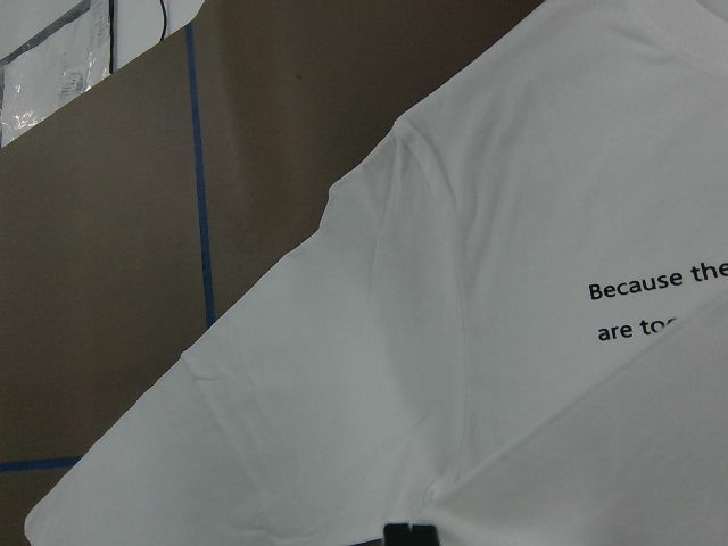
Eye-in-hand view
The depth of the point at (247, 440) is 411 mm.
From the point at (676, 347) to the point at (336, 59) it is 315 mm.
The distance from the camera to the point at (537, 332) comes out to 307 mm.
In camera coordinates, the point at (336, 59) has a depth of 410 mm.
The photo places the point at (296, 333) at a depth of 399 mm.
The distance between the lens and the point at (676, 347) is 217 mm.
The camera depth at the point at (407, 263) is 357 mm.
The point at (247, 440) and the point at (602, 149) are 324 mm apart.
